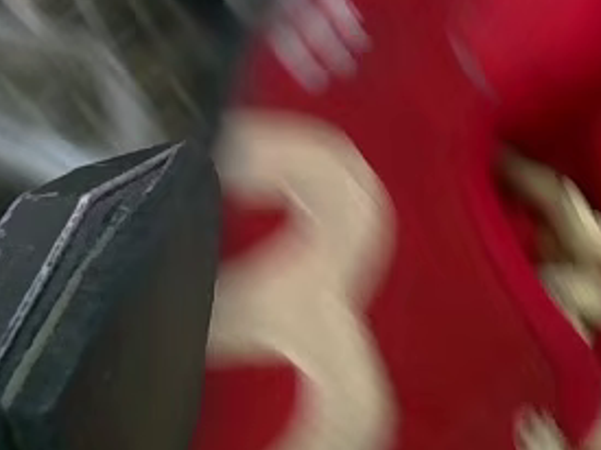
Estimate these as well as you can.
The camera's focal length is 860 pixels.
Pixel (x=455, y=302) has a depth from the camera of 118 millimeters.
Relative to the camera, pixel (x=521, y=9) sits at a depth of 119 millimeters.
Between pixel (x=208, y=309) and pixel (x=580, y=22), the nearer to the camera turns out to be pixel (x=208, y=309).
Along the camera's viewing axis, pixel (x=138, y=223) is 75 millimeters out.
